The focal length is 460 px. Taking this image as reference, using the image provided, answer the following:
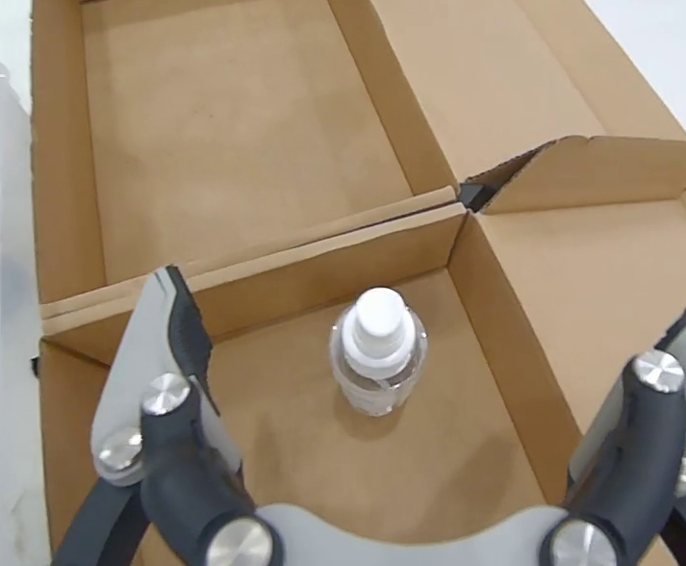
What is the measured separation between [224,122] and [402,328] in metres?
0.27

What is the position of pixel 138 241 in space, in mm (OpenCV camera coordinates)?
(-132, -28, 324)

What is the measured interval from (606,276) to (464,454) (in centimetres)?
13.1

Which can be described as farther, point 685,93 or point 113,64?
point 685,93

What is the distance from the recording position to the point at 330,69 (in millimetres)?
369

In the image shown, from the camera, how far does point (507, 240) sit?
0.24 metres

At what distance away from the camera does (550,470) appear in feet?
0.77

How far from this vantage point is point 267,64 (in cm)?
37.4

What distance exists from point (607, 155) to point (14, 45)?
468 millimetres

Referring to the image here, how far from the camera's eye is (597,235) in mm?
260

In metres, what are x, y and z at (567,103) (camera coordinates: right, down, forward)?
(0.189, -0.154, 0.358)

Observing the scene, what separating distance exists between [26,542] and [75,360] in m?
0.09

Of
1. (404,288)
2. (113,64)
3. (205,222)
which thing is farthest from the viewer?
(113,64)

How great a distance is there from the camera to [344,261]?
0.25 meters

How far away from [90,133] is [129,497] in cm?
33.8

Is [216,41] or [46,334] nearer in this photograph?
[46,334]

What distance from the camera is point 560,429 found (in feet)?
0.70

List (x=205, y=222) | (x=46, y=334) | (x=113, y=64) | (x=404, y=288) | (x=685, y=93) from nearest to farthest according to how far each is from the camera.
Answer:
(x=46, y=334)
(x=404, y=288)
(x=205, y=222)
(x=113, y=64)
(x=685, y=93)

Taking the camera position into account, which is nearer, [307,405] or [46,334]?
[46,334]

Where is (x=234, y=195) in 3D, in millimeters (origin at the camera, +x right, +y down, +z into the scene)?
(-75, -60, 332)

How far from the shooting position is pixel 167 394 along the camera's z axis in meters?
0.09

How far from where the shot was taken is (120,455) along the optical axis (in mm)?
92

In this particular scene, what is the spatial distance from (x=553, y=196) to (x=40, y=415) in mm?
267
